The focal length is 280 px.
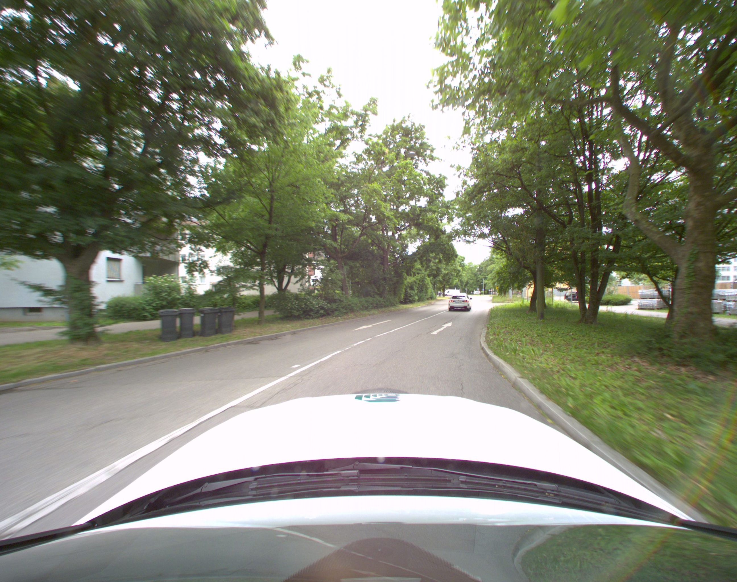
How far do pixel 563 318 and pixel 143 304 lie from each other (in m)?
21.7

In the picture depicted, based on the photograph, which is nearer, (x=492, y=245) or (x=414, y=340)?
(x=414, y=340)

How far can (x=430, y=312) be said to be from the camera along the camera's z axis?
21973 millimetres

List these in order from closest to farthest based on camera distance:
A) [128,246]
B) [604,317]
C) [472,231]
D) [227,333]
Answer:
[128,246], [227,333], [604,317], [472,231]

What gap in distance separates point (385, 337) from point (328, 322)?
4.78m

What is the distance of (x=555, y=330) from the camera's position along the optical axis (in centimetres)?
983

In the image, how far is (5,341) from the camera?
8.64 metres

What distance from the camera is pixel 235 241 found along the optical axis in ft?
37.5

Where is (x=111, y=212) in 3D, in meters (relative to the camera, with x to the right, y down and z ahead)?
(-6.23, -1.81, 6.55)

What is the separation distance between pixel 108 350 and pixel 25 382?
1.72 metres

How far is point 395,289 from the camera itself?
2693cm

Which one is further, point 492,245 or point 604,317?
point 492,245

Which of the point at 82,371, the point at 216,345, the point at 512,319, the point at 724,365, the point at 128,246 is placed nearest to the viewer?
the point at 724,365

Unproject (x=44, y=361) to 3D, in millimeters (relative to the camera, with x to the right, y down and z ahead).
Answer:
(-6748, 1449, 5646)

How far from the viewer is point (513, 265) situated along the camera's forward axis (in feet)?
78.3

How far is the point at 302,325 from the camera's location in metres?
12.4

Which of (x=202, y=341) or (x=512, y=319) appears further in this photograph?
(x=512, y=319)

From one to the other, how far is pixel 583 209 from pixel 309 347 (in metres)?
12.8

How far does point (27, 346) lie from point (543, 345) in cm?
1328

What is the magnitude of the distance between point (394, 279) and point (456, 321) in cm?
1156

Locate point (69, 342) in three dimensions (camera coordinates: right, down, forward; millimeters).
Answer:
(-8374, 1446, 7602)

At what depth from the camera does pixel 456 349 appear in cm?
747

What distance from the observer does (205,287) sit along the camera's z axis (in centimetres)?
3521
